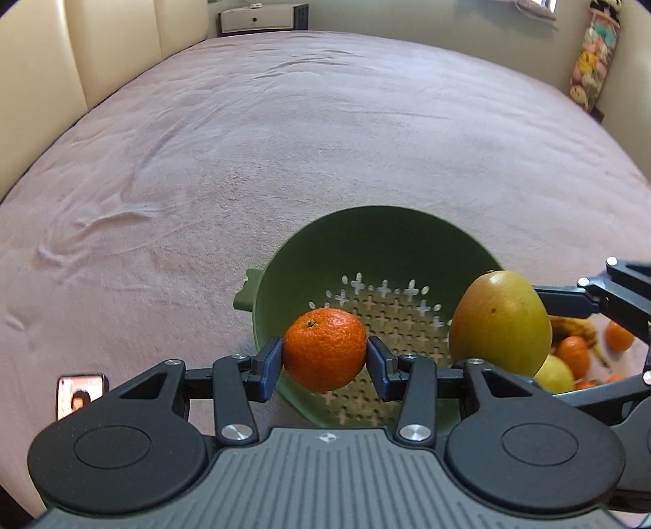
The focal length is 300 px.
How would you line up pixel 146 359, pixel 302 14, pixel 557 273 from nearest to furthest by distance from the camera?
pixel 146 359
pixel 557 273
pixel 302 14

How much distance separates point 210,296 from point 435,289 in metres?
0.219

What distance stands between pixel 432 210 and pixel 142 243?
36.9 centimetres

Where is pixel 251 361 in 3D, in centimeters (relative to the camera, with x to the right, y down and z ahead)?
(-3.0, 3.5, 11.4)

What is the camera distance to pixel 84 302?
27.2cm

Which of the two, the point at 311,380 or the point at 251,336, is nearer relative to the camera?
the point at 311,380

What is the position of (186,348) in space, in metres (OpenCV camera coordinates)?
(-0.129, 0.070, 0.252)

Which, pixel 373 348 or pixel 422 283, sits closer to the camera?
pixel 373 348

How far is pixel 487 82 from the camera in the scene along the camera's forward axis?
0.784 m

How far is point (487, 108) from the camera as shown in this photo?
2.055 feet

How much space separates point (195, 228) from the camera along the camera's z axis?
0.338 m

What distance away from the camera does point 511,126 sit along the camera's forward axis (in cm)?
57.3

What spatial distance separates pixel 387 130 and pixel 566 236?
356 mm

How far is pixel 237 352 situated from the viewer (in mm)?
254

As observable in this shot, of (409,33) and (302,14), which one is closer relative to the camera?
(302,14)

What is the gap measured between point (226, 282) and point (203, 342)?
2.68 inches

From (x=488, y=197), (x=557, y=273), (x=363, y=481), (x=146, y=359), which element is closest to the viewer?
(x=363, y=481)

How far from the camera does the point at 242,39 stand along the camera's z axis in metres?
1.061

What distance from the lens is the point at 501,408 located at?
61 mm

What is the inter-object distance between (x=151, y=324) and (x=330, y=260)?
0.615 feet

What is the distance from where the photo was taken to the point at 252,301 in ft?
0.635

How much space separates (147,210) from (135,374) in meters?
0.230

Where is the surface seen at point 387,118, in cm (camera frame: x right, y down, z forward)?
(11.7, -30.1, 53.1)
